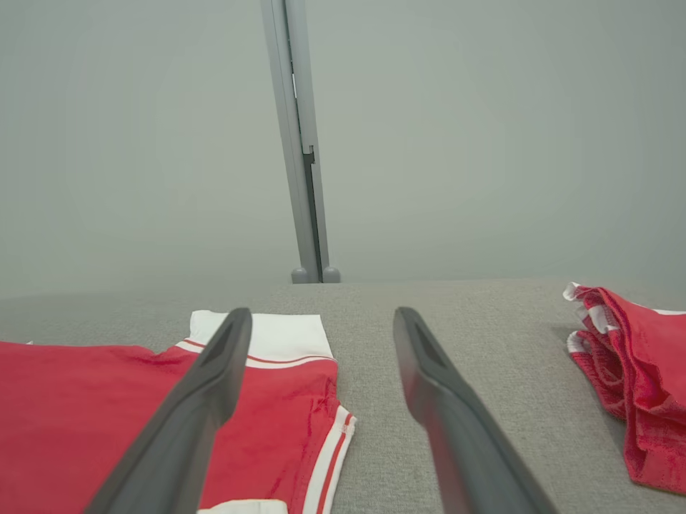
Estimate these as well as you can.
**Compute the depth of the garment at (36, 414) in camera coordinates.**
26.4 centimetres

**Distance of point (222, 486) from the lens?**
20.6 centimetres

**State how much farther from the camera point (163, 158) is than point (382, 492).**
52.7 centimetres

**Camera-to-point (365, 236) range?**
77.2 centimetres

